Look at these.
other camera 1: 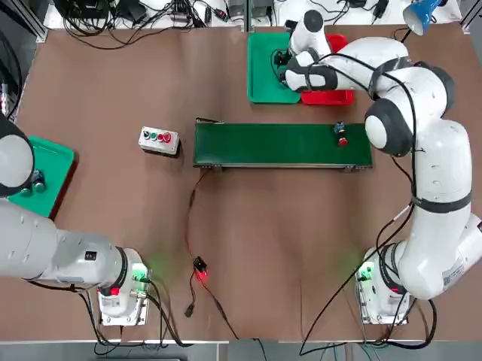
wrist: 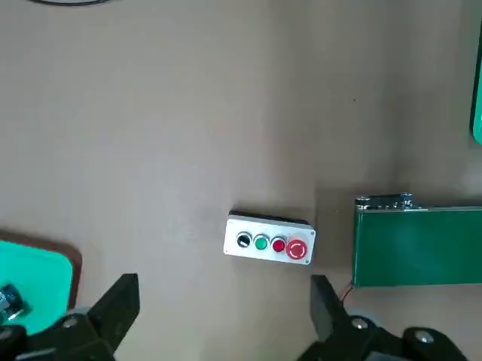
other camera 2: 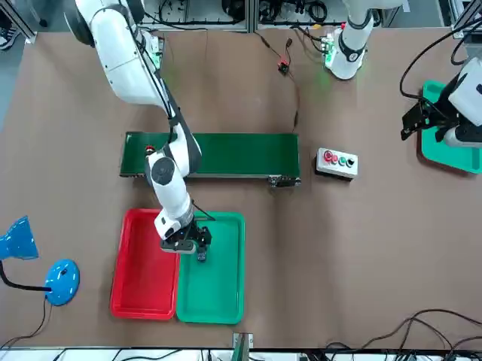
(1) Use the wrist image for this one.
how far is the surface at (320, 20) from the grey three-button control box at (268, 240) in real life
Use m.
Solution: 0.436 m.
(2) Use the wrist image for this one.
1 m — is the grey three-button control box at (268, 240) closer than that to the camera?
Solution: Yes.
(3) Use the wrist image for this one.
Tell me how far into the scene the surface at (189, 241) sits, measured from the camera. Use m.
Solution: 0.626 m.
